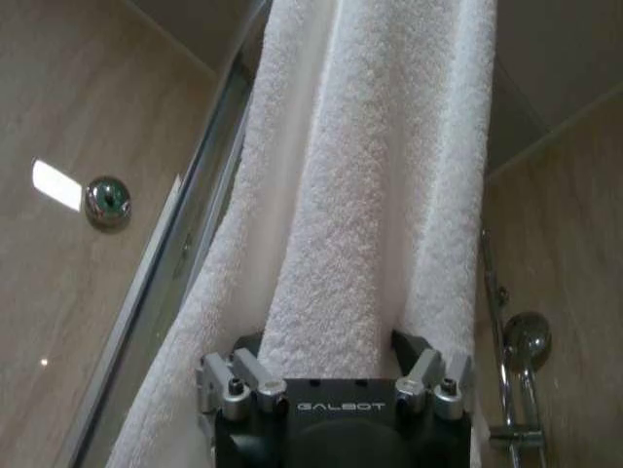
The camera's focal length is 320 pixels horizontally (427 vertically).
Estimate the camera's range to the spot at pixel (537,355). 29.3 inches or so.
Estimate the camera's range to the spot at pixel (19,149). 26.3 inches or so.
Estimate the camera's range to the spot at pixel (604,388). 25.5 inches or so.
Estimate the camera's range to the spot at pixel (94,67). 32.1 inches or so.
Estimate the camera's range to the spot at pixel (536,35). 29.0 inches or so.
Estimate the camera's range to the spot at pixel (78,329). 24.5 inches or so.
